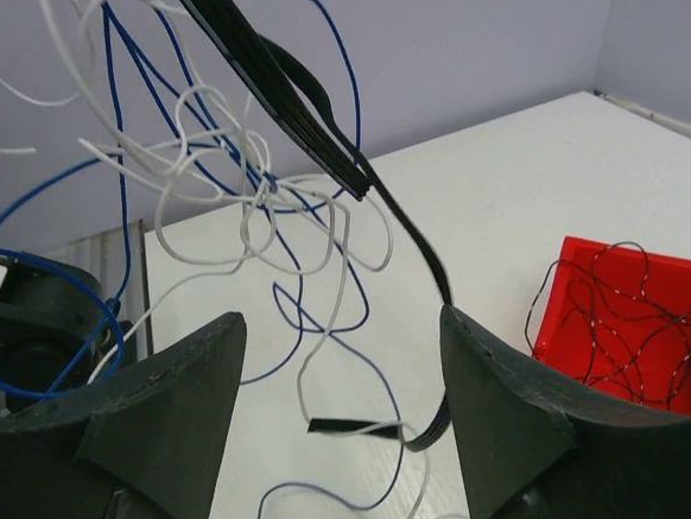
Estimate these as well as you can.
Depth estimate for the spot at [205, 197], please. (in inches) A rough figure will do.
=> 25 in.
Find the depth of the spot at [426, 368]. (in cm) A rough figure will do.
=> Approximately 39 cm.
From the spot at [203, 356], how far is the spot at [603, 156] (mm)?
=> Somewhere around 614 mm.
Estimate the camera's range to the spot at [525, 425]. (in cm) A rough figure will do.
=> The depth is 7 cm.
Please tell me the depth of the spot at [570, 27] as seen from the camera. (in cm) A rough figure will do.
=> I'd say 68 cm.
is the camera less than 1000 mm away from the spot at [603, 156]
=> yes
